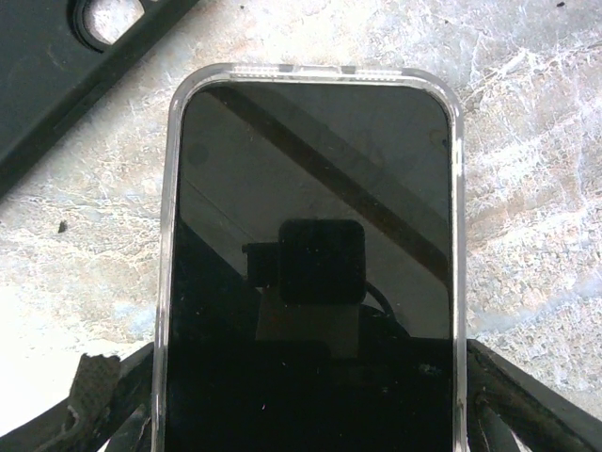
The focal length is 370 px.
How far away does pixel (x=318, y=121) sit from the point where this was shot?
9.4 centimeters

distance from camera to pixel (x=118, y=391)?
7.1 centimeters

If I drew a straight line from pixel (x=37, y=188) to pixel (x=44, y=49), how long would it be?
3.7 centimeters

